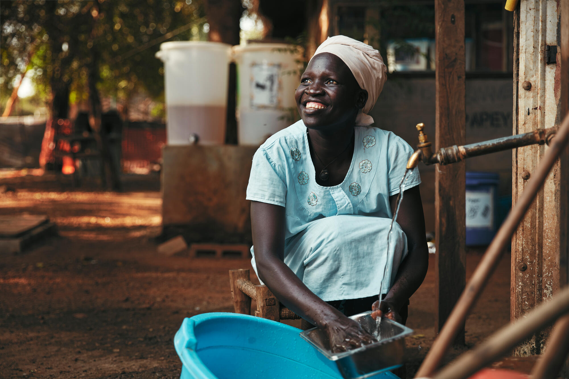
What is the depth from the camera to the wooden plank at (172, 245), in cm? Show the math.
Edges: (158, 252), (184, 240)
True size across the line of sight ~ 30.4 cm
Apparent size = sqrt((184 - 158)**2 + (252 - 240)**2) = 29 px
Focal length ~ 520 px
Depth = focal length * true size / apparent size = 520 * 30.4 / 29 = 545.1 cm
